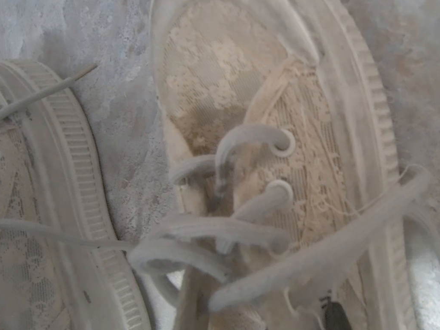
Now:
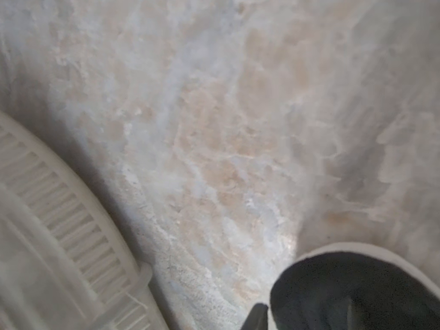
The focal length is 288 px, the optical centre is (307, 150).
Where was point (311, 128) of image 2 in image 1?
out of view
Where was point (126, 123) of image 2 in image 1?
out of view
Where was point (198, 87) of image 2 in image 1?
out of view
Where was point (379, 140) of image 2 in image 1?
out of view
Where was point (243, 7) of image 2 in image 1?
out of view
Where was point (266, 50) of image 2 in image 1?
out of view
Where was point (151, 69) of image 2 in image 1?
out of view
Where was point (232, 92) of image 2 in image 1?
out of view
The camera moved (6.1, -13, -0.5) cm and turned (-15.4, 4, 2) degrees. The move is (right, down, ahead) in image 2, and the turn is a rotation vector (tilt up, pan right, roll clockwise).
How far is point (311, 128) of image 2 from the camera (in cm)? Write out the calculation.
Match in image 1: out of view, so can't triangulate
Depth by eye ≈ 8.8 cm
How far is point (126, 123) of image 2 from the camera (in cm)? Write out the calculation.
Match in image 1: out of view, so can't triangulate
Depth by eye ≈ 11.9 cm
